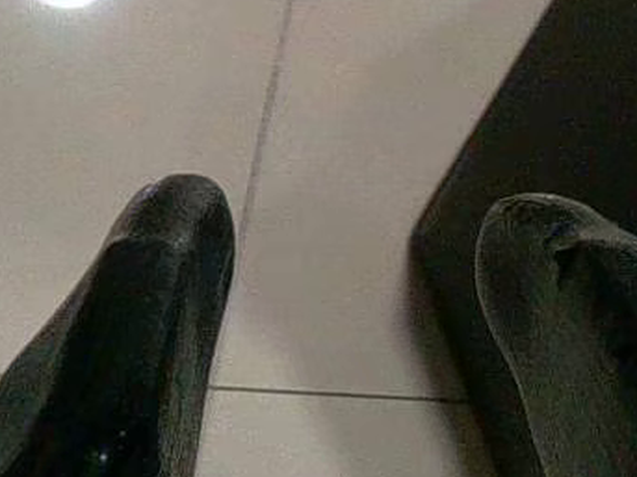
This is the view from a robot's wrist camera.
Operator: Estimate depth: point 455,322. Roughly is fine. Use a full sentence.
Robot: Point 455,322 sits 72 cm from the camera.
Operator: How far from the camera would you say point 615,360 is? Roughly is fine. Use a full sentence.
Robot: Measured from the camera, point 615,360 is 7 cm away.
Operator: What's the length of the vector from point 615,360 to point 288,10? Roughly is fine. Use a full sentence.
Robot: Taking depth into account, point 615,360 and point 288,10 are 62 cm apart.
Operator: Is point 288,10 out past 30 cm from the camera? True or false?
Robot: True.
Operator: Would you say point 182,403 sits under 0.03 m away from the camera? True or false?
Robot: False.
